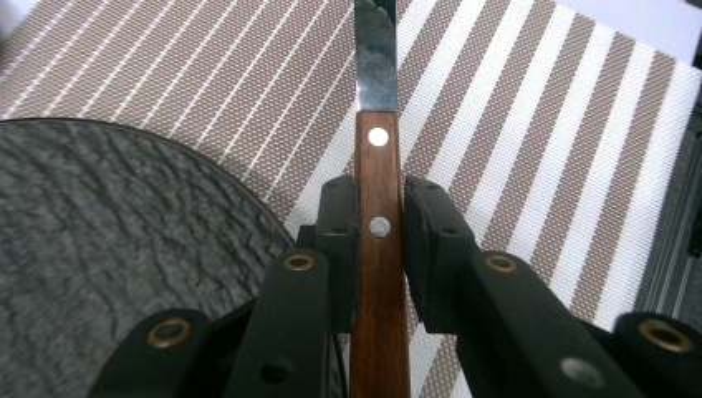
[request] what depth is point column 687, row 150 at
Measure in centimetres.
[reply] 17.5 cm
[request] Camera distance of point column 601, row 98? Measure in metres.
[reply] 0.177 m
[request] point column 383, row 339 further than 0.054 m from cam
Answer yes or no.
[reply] Yes
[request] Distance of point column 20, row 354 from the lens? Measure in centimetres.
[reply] 12.4 cm
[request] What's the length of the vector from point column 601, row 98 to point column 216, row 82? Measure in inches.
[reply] 7.3 in
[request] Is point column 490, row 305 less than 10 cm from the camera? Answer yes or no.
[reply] Yes
